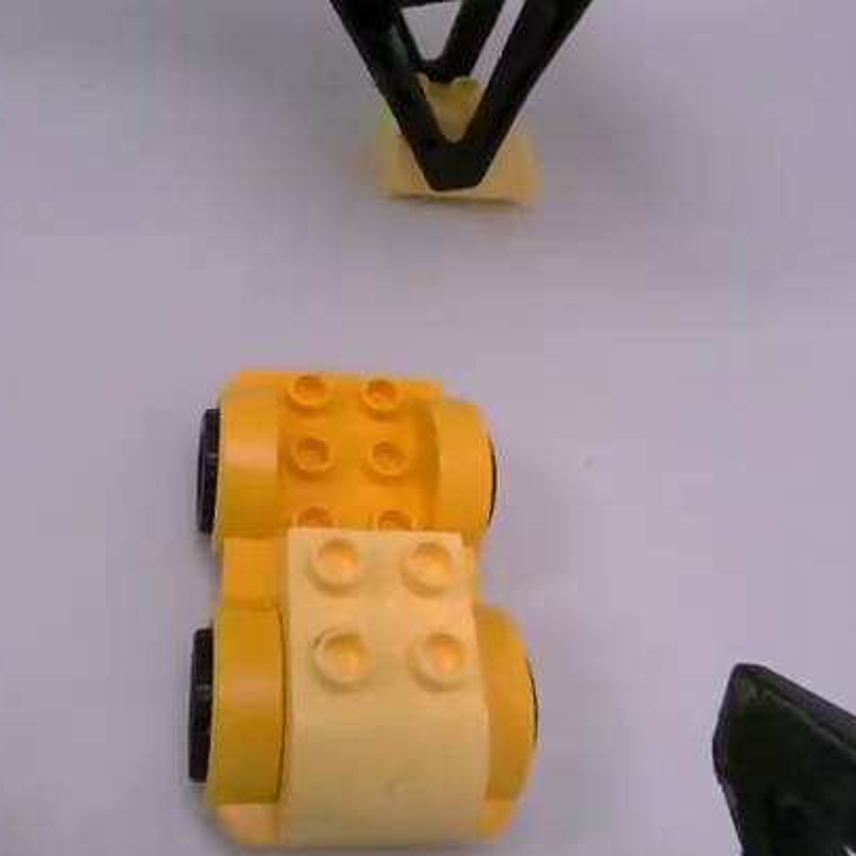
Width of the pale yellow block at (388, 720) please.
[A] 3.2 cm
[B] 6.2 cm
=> A
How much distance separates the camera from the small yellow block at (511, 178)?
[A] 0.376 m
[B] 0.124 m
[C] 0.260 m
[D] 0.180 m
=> C
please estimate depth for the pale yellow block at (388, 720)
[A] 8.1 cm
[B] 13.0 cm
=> B
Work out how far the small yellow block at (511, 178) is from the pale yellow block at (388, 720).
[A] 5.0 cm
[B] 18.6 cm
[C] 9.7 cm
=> B
